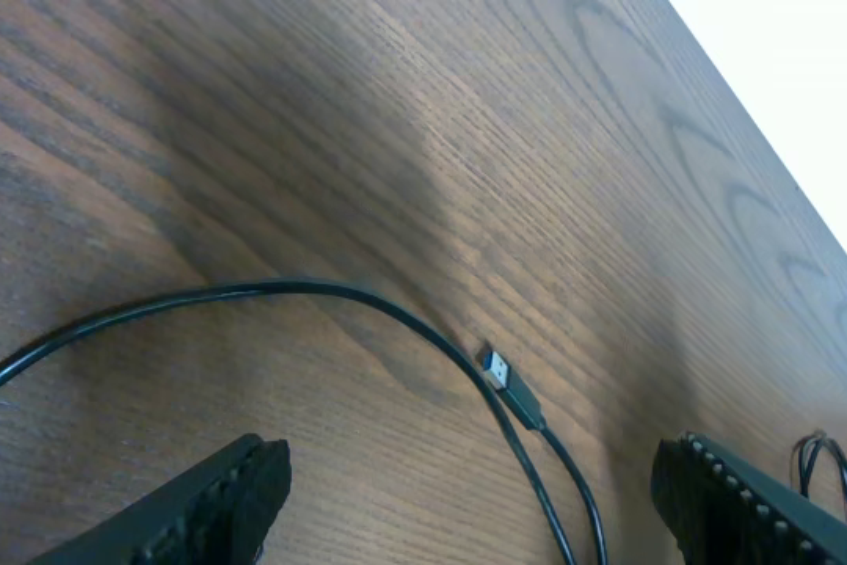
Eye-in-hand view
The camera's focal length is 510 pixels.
### How far does the hand need to go straight ahead to be even with the wooden side board @ (498, 159), in cm?
18.0 cm

### How far should the hand move laterally to line up with the wooden side board @ (498, 159), in cm?
right: 1.1 cm

### Self-check: in my camera frame, up or down to aim at the wooden side board @ (498, 159)?
up

